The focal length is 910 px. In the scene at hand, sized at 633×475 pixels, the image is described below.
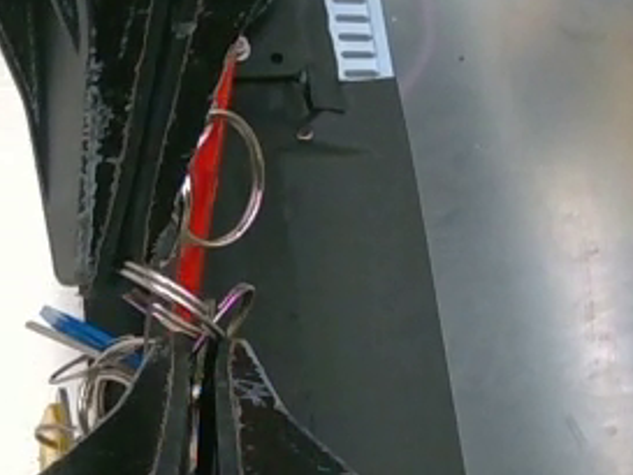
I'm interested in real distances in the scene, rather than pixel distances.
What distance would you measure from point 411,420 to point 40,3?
12.44 inches

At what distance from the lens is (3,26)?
0.136m

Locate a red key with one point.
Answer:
(209, 174)

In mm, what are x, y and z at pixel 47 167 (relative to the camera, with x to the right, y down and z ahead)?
(-42, -11, 138)

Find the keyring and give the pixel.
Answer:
(172, 300)

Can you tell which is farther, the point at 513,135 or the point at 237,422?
the point at 513,135

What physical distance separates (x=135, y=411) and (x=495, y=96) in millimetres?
404

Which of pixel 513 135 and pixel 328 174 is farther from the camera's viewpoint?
pixel 513 135

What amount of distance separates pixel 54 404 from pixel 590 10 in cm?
35.2

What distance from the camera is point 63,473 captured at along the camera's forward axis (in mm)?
88

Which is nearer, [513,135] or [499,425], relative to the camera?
[499,425]

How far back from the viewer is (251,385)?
11.9 centimetres

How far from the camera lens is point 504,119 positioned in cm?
48.0

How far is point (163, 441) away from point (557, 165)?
0.410 meters

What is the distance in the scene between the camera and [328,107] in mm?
447

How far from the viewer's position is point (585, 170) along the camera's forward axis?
48.4 centimetres

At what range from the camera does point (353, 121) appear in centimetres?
45.1

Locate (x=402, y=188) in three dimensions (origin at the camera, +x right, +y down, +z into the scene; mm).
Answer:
(40, -23, 448)

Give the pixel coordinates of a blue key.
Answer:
(75,332)

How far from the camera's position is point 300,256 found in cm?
42.5
